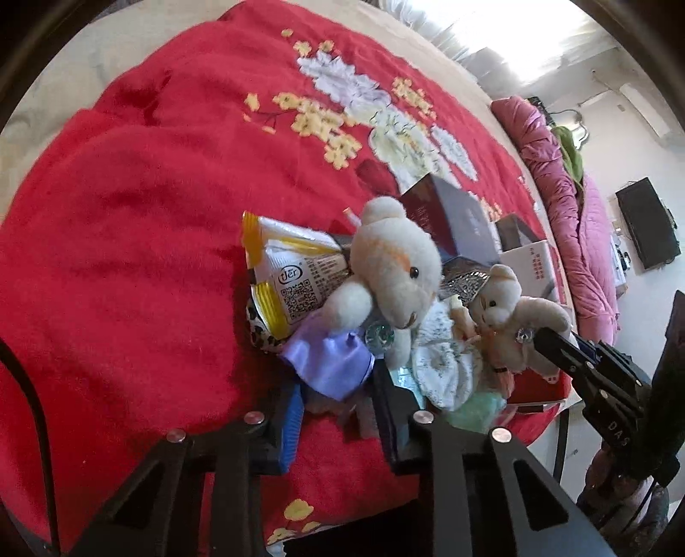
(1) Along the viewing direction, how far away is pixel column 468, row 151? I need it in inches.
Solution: The camera is separated from pixel column 468, row 151 by 15.5 in.
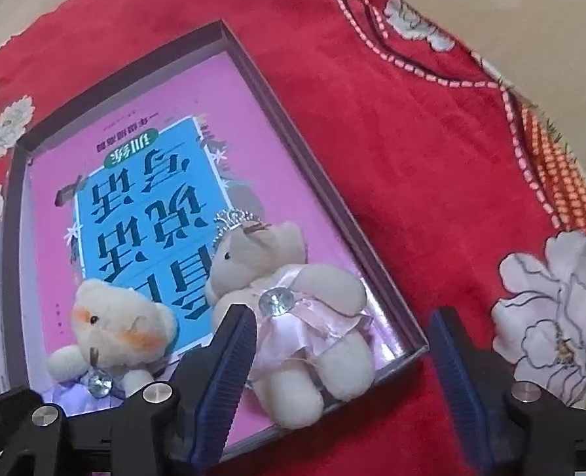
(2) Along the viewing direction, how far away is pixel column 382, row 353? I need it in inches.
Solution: The camera is separated from pixel column 382, row 353 by 6.5 in.
